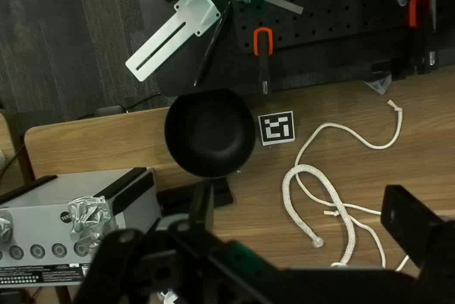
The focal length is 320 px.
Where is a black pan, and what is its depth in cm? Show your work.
Location: (209, 124)
Edge pixels: (165, 142), (254, 127)
Apparent size = sqrt((254 - 165)^2 + (142 - 127)^2) = 90 px
Real size: about 16.8 cm
Depth = focal length * real size / apparent size = 320 * 16.8 / 90 = 59.7 cm
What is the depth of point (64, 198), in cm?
51.3
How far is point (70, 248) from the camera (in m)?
0.498
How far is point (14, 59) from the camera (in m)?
1.517
